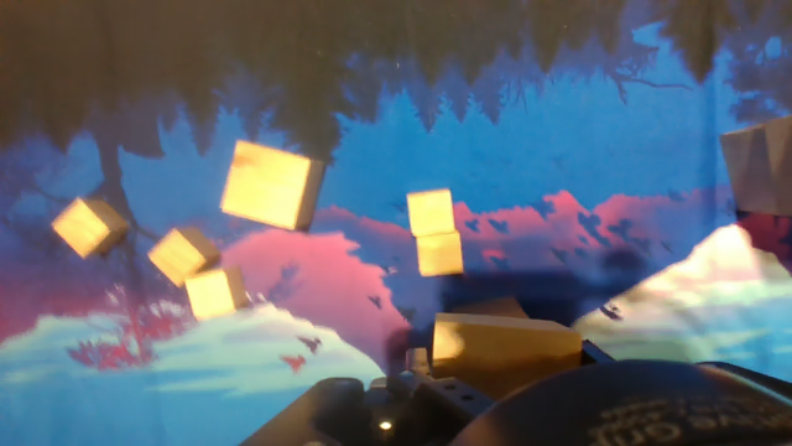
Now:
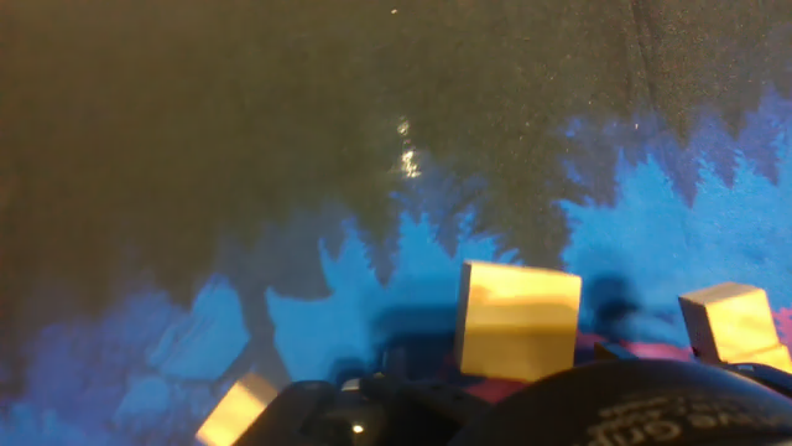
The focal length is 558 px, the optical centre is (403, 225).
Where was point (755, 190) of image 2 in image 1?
[478, 125]
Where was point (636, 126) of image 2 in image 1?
[398, 66]
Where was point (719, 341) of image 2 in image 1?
[413, 222]
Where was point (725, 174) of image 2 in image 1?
[459, 110]
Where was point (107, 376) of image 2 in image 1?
[6, 190]
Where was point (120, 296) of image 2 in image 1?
[19, 136]
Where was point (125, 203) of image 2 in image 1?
[28, 70]
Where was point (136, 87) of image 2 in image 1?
out of view
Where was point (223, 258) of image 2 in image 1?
[90, 119]
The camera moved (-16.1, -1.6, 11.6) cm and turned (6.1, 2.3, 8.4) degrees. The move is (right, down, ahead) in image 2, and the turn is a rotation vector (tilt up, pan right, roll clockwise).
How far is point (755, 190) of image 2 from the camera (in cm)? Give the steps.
Same point in image 1: (478, 125)
Lens distortion: small
Without the rotation = (478, 125) rotated by (-6.1, -2.3, -8.4) degrees = (444, 177)
Parallax in x = 444 - 755 = -311 px
Pixels from centre = 444 - 403 = 41 px
Depth = (focal length * move right - pixels from centre * move ahead) / parallax = (558 * (-16.1) - 41 * 11.6) / (-311) = (-8983.8 - 475.6) / (-311) = -9459.4 / (-311) = 30.4 cm
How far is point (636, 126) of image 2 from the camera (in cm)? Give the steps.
Same point in image 1: (398, 66)
Lens distortion: small
Without the rotation = (398, 66) rotated by (-6.1, -2.3, -8.4) degrees = (358, 132)
Parallax in x = 358 - 636 = -278 px
Pixels from centre = 358 - 403 = -45 px
Depth = (focal length * move right - pixels from centre * move ahead) / parallax = (558 * (-16.1) - (-45) * 11.6) / (-278) = (-8983.8 - (-522)) / (-278) = -8461.8 / (-278) = 30.4 cm
